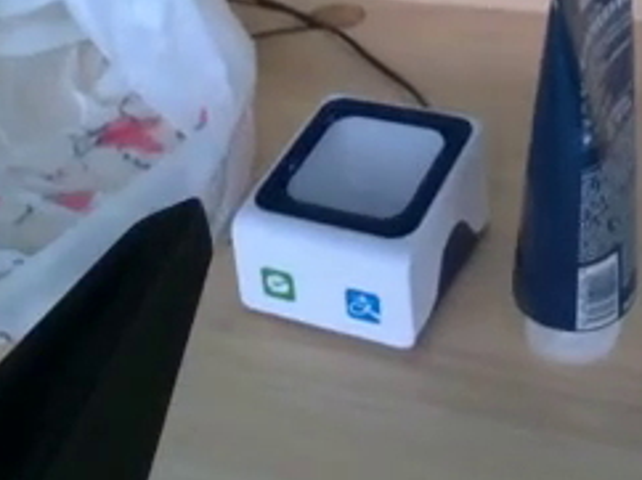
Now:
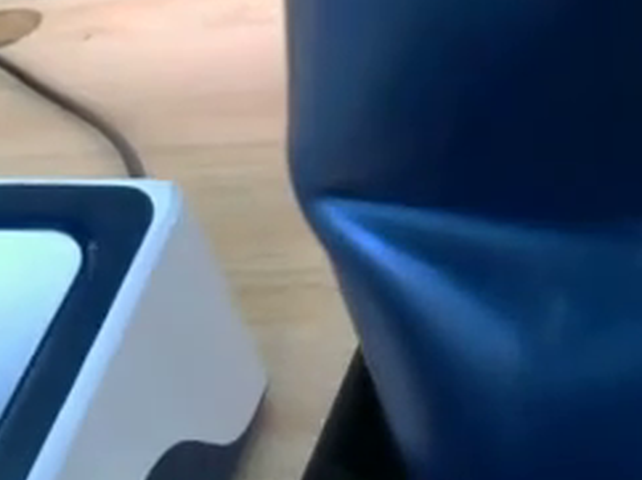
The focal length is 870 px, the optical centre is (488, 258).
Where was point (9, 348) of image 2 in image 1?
[420, 167]
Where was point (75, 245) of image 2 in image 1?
[441, 137]
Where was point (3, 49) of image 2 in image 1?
[346, 29]
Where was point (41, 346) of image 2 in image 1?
[433, 168]
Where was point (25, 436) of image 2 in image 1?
[429, 194]
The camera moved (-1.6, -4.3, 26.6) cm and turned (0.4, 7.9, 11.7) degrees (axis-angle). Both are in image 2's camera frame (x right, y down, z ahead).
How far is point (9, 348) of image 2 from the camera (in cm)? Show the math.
Same point in image 1: (420, 167)
Lens distortion: small
Without the rotation = (420, 167) rotated by (-0.4, -7.9, -11.7) degrees = (281, 200)
Disparity in x = 281 − 9 = 272 px
Pixels from centre = 281 − 488 = -207 px
Depth = (focal length × move right − pixels from centre × move ahead) / disparity = (870 × (-1.6) − (-207) × 26.6) / 272 = (-1392 − (-5506.2)) / 272 = 4114.2 / 272 = 15.1 cm
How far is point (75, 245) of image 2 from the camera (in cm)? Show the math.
Same point in image 1: (441, 137)
Lens distortion: small
Without the rotation = (441, 137) rotated by (-0.4, -7.9, -11.7) degrees = (296, 166)
Disparity in x = 296 − 75 = 221 px
Pixels from centre = 296 − 488 = -192 px
Depth = (focal length × move right − pixels from centre × move ahead) / disparity = (870 × (-1.6) − (-192) × 26.6) / 221 = (-1392 − (-5107.2)) / 221 = 3715.2 / 221 = 16.8 cm
